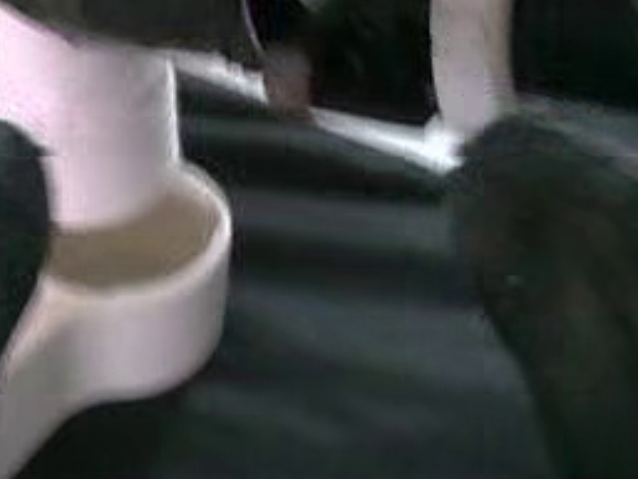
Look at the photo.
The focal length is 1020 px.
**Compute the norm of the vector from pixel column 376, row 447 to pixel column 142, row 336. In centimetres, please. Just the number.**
6.4

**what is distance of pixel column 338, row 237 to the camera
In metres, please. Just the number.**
0.311

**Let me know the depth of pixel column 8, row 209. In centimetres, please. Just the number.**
8.6

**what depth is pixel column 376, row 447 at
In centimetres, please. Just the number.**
25.5

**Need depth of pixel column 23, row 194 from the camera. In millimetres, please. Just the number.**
90

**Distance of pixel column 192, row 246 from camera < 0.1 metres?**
No.

